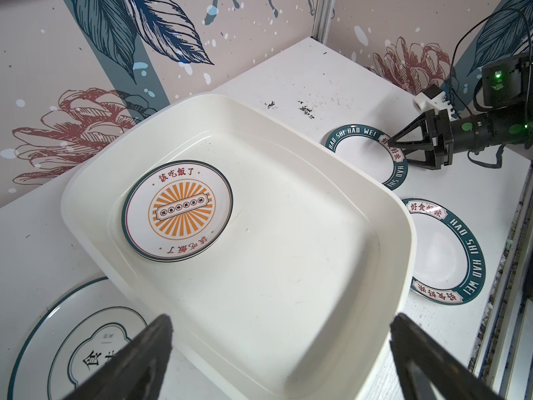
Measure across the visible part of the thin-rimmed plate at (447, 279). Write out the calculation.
True size ≈ 17.0 cm
Edges: (441, 205), (450, 304)
Size in the image = √((450 − 441)² + (304 − 205)²) = 99 px
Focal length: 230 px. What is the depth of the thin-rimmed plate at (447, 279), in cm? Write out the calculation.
Distance from the camera = focal length × true size ÷ size in the image = 230 × 17.0 ÷ 99 = 39.5 cm
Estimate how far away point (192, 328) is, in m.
0.310
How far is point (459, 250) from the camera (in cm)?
40.6
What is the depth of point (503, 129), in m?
0.370
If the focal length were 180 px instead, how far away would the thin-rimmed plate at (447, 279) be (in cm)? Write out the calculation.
Distance from the camera = focal length × true size ÷ size in the image = 180 × 17.0 ÷ 99 = 30.9 cm
